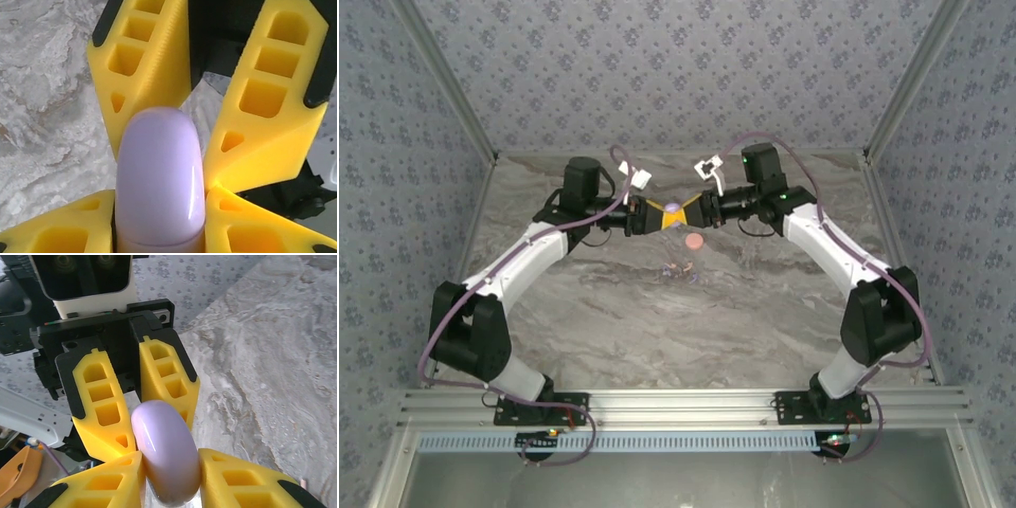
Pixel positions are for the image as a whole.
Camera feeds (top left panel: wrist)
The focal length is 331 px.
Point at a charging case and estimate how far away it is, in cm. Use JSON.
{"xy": [160, 188], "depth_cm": 6.7}
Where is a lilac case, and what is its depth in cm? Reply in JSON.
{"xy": [161, 162], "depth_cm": 7.0}
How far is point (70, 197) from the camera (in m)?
0.37
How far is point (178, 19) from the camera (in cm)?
11.7
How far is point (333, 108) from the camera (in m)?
0.78
